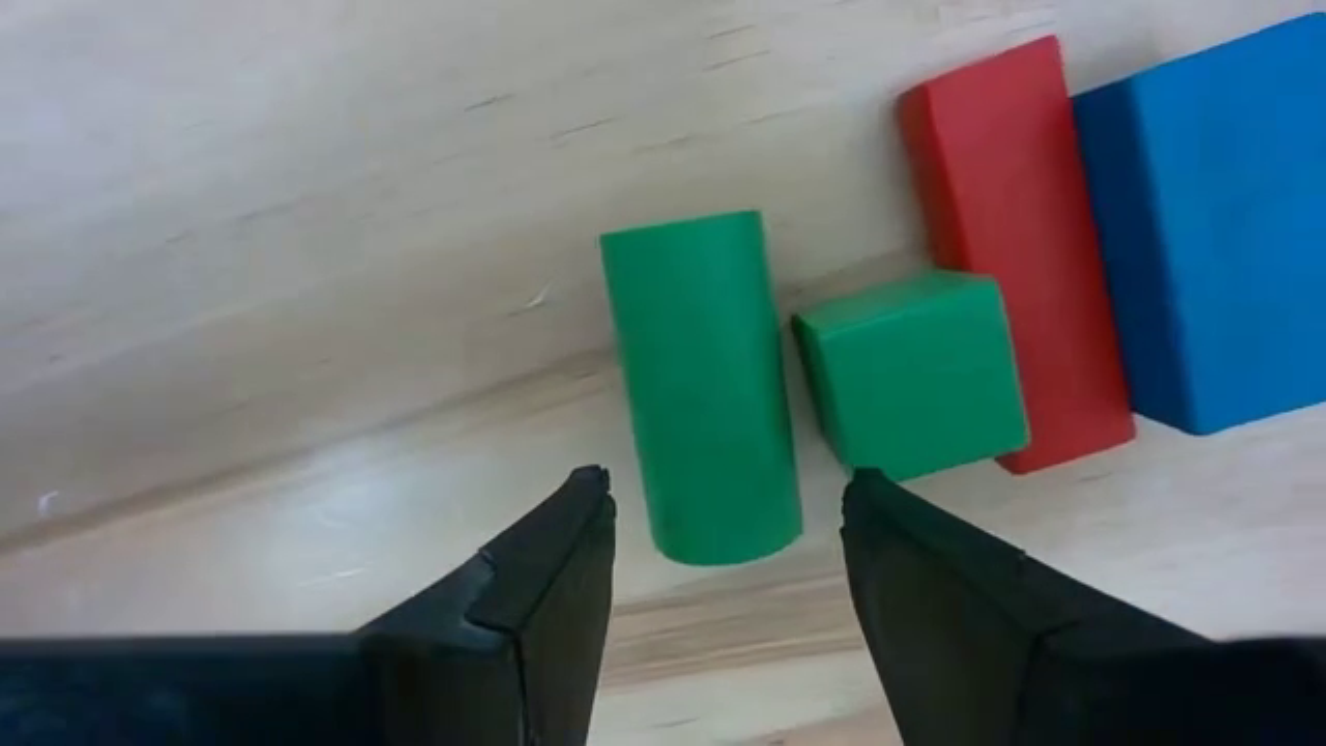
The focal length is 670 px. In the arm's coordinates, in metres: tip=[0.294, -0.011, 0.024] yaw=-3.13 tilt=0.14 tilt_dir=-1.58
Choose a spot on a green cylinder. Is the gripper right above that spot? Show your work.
Green cylinder: at (701, 386)
Where the gripper would land: (727, 482)
Offset right in the picture ≈ -0.004 m
Offset up in the picture ≈ 0.017 m
Picture right, in the arm's axes = (cos(yaw), sin(yaw)) = (cos(-3.13), sin(-3.13)) = (-1.000, -0.012)
Picture up, in the arm's axes = (-sin(yaw), cos(yaw)) = (0.012, -1.000)
Move = offset right × picture right + offset up × picture up = -0.004 × (-1.000, -0.012) + 0.017 × (0.012, -1.000) = (0.004, -0.017) m
New position = tip + move = (0.294, -0.011) + (0.004, -0.017) = (0.298, -0.028) m
Length of the move = √(0.004² + (-0.017)²) = 0.017 m
Lined up (within 0.02 m)? 0.017 < 0.02, so yes
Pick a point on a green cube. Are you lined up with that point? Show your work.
Green cube: at (910, 374)
Where the gripper would land: (727, 482)
Offset right in the picture ≈ 0.030 m
Offset up in the picture ≈ 0.019 m
Picture right, in the arm's axes = (cos(yaw), sin(yaw)) = (cos(-3.13), sin(-3.13)) = (-1.000, -0.012)
Picture up, in the arm's axes = (-sin(yaw), cos(yaw)) = (0.012, -1.000)
Move = offset right × picture right + offset up × picture up = 0.030 × (-1.000, -0.012) + 0.019 × (0.012, -1.000) = (-0.030, -0.019) m
New position = tip + move = (0.294, -0.011) + (-0.030, -0.019) = (0.264, -0.030) m
Length of the move = √((-0.030)² + (-0.019)²) = 0.036 m
Lined up (within 0.02 m)? 0.036 ≥ 0.02, so no
